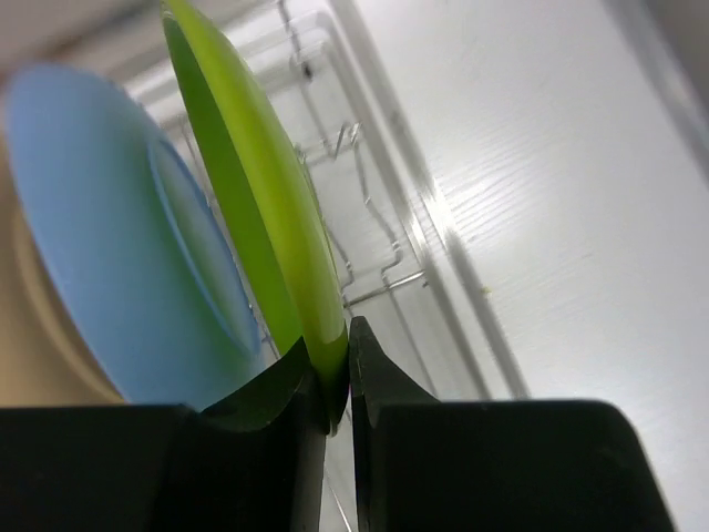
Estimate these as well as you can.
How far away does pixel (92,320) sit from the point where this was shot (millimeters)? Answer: Maybe 131 millimeters.
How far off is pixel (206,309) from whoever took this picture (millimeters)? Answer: Somewhere near 170 millimeters.
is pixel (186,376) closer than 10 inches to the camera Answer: yep
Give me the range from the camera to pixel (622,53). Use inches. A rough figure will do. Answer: I'd say 12 inches.
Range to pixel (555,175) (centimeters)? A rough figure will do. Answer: Maybe 31 centimeters.
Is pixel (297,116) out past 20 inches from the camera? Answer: nope
